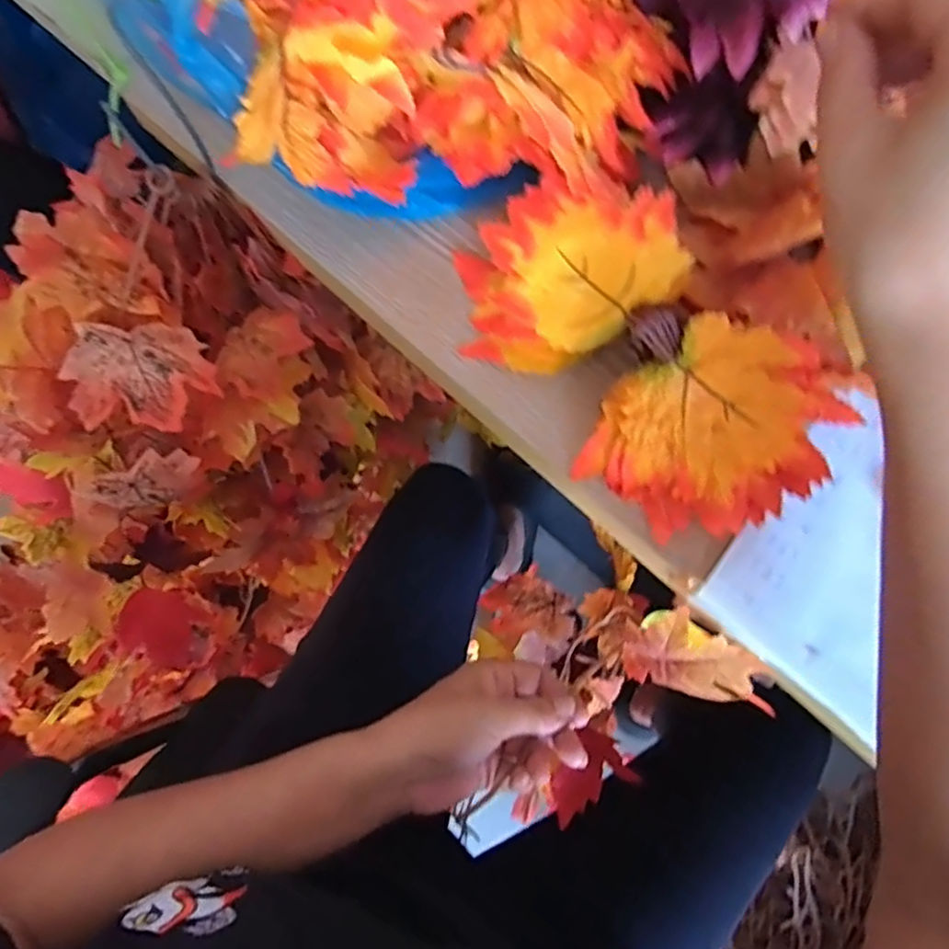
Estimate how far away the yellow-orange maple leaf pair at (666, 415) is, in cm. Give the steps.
Edges: (508, 202), (805, 496)
Real size ≈ 23.1 cm
Apparent size = √((805 - 508)² + (496 - 202)²) = 418 px
Focal length ≈ 640 px
Depth = focal length · real size / apparent size = 640 · 23.1 / 418 = 35.4 cm
